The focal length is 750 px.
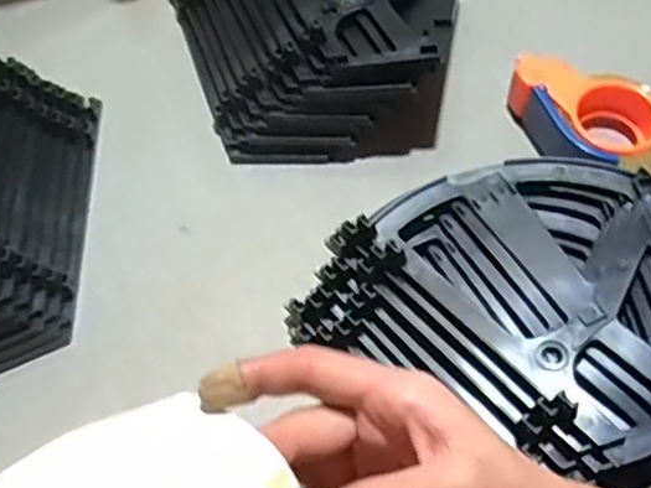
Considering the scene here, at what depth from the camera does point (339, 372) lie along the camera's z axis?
0.31 m

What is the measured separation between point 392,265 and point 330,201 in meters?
0.14

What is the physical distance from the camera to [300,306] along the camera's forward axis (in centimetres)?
57.2

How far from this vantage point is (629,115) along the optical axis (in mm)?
655

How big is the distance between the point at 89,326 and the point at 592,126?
467 mm

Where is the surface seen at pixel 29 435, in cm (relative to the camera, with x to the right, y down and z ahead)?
(-22.0, 14.2, 56.5)

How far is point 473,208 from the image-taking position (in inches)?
22.39

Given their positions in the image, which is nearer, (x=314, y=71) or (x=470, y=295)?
(x=470, y=295)

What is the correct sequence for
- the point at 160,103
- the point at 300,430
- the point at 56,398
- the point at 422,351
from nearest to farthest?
the point at 300,430, the point at 422,351, the point at 56,398, the point at 160,103

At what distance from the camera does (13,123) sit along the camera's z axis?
66.8 centimetres

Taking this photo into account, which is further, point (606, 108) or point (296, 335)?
point (606, 108)

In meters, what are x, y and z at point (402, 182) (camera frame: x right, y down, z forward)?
(0.069, -0.055, 0.672)

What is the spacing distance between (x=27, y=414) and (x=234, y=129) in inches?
11.79

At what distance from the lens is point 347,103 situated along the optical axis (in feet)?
2.15

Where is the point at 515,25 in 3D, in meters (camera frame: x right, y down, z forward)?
(0.216, -0.248, 0.843)

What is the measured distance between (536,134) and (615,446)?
32.4 cm

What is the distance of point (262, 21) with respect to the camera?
714mm

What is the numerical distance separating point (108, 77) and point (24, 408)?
0.34 meters

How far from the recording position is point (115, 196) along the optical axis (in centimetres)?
67.9

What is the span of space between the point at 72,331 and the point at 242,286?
138mm

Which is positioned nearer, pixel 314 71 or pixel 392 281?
pixel 392 281

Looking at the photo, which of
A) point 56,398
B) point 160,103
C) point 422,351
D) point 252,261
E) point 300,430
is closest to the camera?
point 300,430

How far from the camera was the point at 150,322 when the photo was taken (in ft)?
1.99
